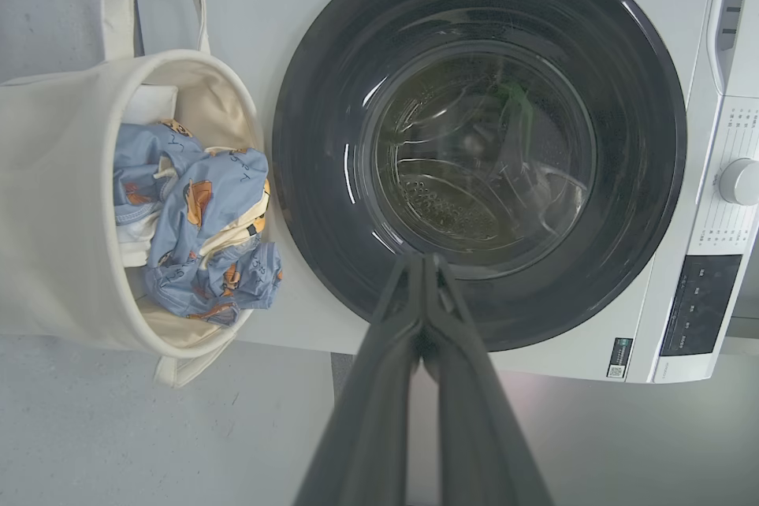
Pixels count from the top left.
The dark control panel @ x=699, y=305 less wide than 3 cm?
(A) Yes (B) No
B
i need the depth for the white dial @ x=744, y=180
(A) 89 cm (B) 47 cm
B
